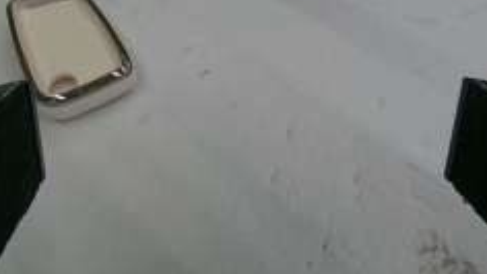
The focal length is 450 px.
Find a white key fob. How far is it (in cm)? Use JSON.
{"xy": [79, 66], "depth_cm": 18.0}
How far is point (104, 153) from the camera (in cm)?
16.9
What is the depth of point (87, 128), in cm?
17.6
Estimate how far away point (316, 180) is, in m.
0.156
